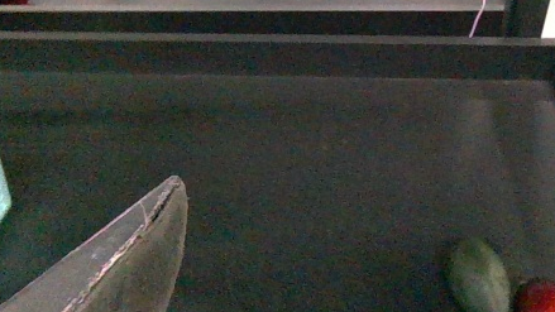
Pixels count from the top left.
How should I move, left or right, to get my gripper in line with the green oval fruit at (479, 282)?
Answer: right
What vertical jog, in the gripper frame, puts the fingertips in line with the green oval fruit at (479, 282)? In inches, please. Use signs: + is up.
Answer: -13.2
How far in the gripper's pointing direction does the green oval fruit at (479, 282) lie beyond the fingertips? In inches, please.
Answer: 9.7
